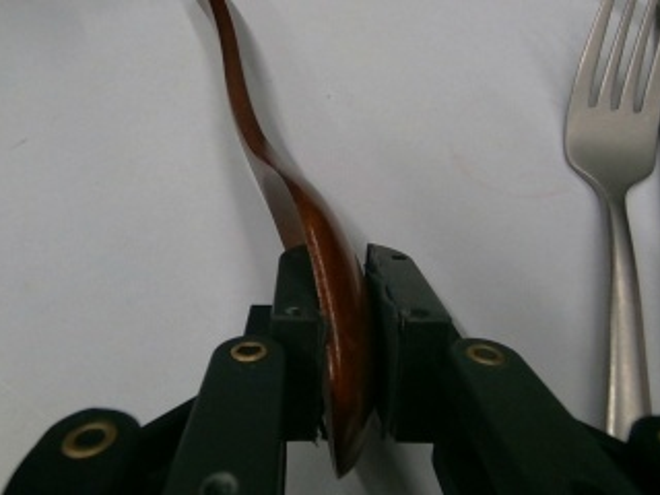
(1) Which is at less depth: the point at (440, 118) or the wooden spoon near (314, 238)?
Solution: The wooden spoon near (314, 238).
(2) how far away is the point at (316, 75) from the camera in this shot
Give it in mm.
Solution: About 153 millimetres.
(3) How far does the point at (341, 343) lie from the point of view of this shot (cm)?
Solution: About 7.7 centimetres.
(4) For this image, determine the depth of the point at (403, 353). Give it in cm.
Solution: About 7.1 centimetres.
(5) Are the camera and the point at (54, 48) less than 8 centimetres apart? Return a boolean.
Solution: False
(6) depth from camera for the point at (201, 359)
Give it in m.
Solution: About 0.109 metres.
